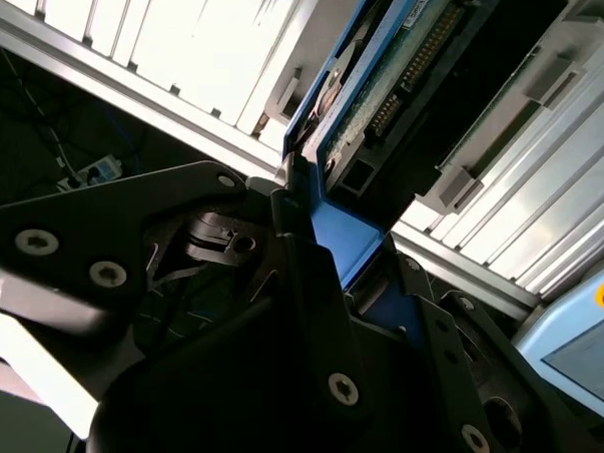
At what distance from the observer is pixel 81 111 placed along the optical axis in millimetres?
1176

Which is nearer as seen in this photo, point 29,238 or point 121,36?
point 29,238

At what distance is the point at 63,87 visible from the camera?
114.2cm

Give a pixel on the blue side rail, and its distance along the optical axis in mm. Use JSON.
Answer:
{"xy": [347, 230], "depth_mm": 130}

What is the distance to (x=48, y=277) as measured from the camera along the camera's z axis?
0.202 ft

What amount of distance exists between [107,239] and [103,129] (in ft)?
4.277

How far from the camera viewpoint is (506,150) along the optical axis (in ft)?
1.160

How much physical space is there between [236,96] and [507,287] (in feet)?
1.158

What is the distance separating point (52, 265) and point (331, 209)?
8.1 centimetres

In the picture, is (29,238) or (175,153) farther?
(175,153)

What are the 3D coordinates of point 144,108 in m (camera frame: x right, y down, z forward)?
(-0.141, -0.105, 0.350)

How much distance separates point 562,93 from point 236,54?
261mm

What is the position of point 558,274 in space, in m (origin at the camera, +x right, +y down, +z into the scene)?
(0.278, 0.052, 0.431)

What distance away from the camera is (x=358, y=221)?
127 mm

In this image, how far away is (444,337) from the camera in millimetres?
93

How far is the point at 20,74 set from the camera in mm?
1120

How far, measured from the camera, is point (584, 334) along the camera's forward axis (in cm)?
42.7

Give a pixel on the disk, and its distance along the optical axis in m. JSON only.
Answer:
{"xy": [414, 59], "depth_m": 0.113}

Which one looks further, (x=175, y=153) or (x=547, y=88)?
(x=175, y=153)
